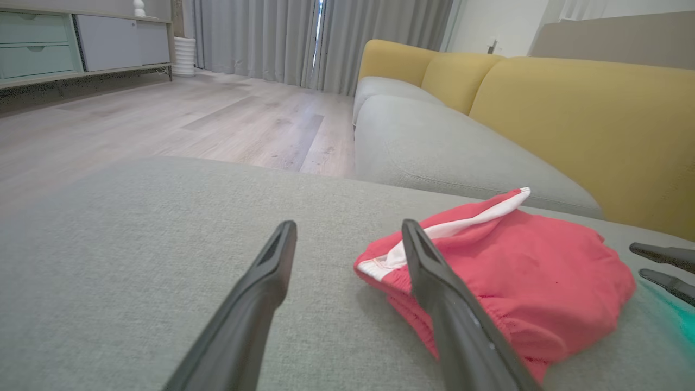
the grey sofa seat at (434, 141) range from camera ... 0.707 metres
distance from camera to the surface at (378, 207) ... 0.321 metres
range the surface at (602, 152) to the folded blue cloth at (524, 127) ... can't see any folded blue cloth
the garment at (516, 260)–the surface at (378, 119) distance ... 0.857 metres
